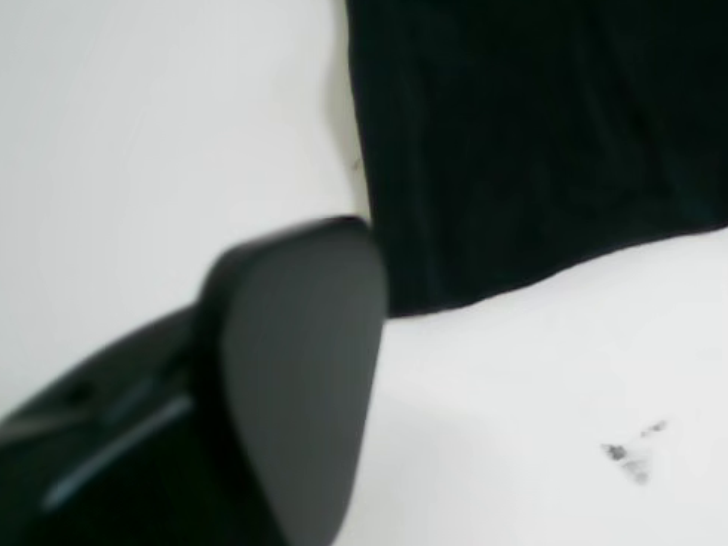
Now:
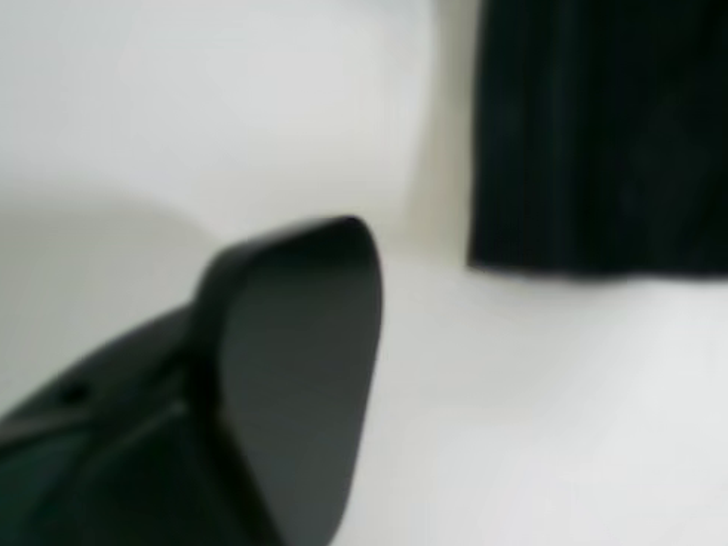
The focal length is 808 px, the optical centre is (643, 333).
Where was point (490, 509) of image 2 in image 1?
[430, 460]
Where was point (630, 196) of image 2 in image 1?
[471, 246]
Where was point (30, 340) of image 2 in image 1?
hidden
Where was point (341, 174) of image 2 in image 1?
hidden
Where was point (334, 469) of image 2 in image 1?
on the gripper
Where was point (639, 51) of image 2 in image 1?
[460, 162]
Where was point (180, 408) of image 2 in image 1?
on the gripper
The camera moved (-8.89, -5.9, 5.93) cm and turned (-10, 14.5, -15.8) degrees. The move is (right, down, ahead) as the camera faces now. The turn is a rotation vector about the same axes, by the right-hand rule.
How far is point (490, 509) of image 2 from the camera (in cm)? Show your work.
In image 1: (430, 460)
Lens distortion: small
Without the rotation = (430, 460) rotated by (10, -14.5, 15.8) degrees = (184, 226)
Disparity in x = 184 - 490 = -306 px
Pixels from centre = 184 - 643 = -459 px
Depth = (focal length × move right - pixels from centre × move ahead) / disparity = (808 × (-8.89) - (-459) × 5.93) / (-306) = (-7183.12 - (-2721.87)) / (-306) = -4461.25 / (-306) = 14.6 cm
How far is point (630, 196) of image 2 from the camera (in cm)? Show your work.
In image 1: (471, 246)
Lens distortion: small
Without the rotation = (471, 246) rotated by (10, -14.5, 15.8) degrees = (286, 4)
Disparity in x = 286 - 630 = -344 px
Pixels from centre = 286 - 643 = -357 px
Depth = (focal length × move right - pixels from centre × move ahead) / disparity = (808 × (-8.89) - (-357) × 5.93) / (-344) = (-7183.12 - (-2117.01)) / (-344) = -5066.11 / (-344) = 14.7 cm
